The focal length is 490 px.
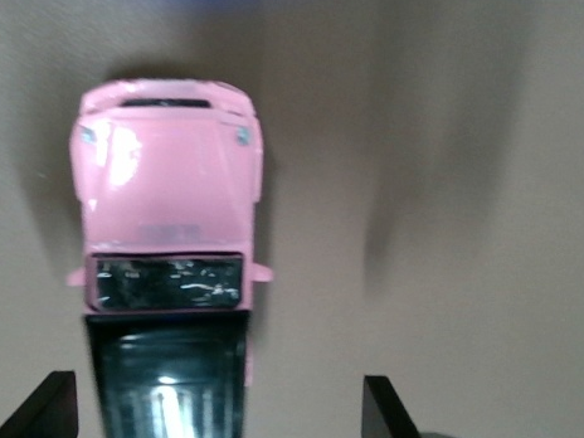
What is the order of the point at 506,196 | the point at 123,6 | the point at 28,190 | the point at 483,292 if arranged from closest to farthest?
1. the point at 123,6
2. the point at 28,190
3. the point at 506,196
4. the point at 483,292

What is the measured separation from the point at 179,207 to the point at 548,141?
0.409ft

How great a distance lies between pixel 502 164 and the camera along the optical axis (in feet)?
0.561

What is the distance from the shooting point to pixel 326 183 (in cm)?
16.6

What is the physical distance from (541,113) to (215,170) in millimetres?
109

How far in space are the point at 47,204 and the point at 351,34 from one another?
11.1 cm

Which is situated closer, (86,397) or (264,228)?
(264,228)

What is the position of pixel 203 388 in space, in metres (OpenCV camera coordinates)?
(-0.027, 0.051, 0.147)

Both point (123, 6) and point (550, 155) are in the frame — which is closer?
point (123, 6)

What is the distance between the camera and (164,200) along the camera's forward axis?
5.07 inches

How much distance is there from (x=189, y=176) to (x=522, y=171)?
11.6 cm

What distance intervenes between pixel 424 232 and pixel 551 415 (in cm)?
13.8

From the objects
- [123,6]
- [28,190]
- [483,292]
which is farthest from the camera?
[483,292]

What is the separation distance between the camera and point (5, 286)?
0.169m

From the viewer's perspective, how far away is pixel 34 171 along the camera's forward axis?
5.90 inches

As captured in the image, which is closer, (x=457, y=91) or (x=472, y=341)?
(x=457, y=91)

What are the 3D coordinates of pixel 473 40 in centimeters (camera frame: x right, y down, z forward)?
(5.4, -5.3, 14.7)

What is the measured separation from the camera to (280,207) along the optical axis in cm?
16.9

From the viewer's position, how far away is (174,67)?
0.141m

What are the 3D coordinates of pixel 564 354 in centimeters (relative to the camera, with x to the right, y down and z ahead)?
(12.0, 6.0, 22.5)

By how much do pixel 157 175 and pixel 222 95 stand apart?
27 mm

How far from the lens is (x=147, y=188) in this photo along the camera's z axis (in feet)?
0.416

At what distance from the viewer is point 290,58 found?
0.144 m
